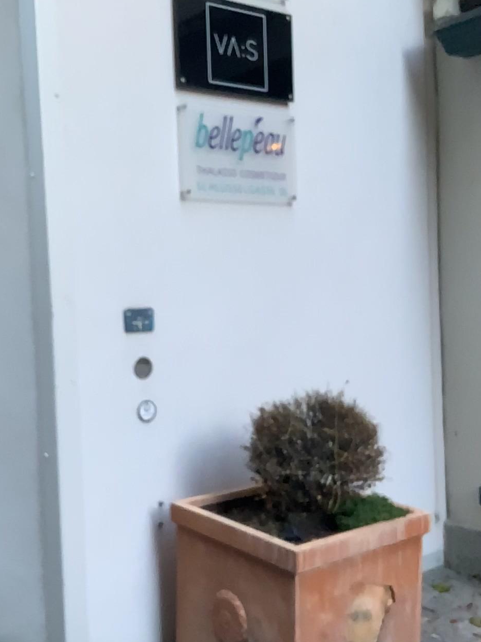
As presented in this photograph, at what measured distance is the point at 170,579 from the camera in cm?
260

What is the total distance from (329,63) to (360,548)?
5.93 feet

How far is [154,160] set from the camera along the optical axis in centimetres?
267

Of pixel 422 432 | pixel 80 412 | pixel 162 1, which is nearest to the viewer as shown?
pixel 80 412

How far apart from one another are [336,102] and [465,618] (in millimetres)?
1966

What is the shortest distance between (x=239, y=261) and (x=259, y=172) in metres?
0.33

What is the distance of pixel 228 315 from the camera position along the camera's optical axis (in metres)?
2.86

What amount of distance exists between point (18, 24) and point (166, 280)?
0.88 metres

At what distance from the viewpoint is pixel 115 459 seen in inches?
101

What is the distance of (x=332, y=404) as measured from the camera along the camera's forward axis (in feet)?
8.05

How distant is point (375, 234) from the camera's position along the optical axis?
131 inches

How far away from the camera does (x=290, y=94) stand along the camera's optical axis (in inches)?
118

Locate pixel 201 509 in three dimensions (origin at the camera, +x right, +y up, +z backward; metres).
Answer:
(-0.12, -0.59, -2.59)

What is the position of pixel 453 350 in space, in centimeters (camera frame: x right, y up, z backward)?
(89, -12, -356)

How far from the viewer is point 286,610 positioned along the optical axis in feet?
7.14

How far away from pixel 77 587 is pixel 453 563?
178 centimetres

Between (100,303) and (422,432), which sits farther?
(422,432)

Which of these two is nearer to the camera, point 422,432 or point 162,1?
point 162,1

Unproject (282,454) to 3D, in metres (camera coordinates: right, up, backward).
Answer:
(0.12, -0.38, -2.39)

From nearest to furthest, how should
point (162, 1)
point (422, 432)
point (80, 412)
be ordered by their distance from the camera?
point (80, 412) → point (162, 1) → point (422, 432)

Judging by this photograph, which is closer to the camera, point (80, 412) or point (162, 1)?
point (80, 412)

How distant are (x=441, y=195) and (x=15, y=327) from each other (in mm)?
1914

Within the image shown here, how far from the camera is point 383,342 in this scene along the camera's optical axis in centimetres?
336
